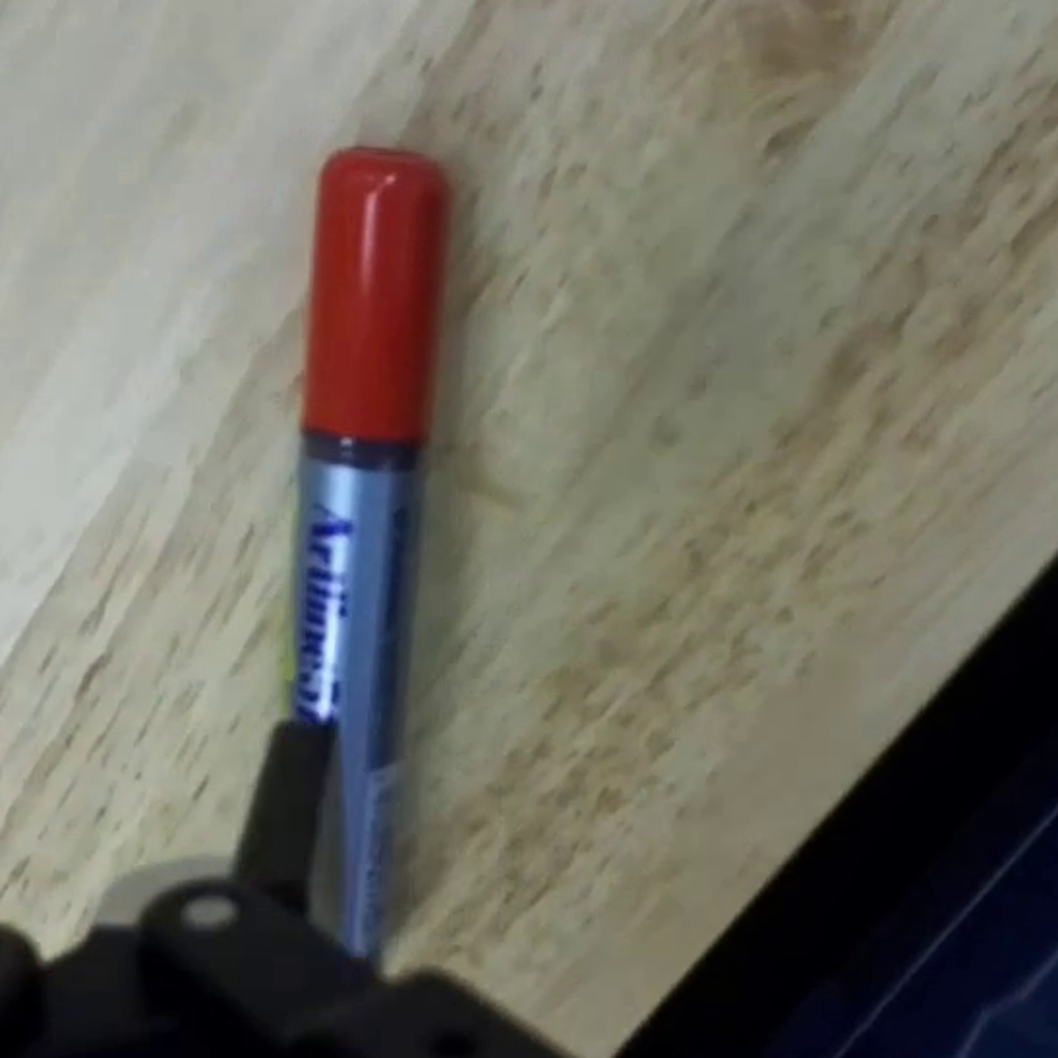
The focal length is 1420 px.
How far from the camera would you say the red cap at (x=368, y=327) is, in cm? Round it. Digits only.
18

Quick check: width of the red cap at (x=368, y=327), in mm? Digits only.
16

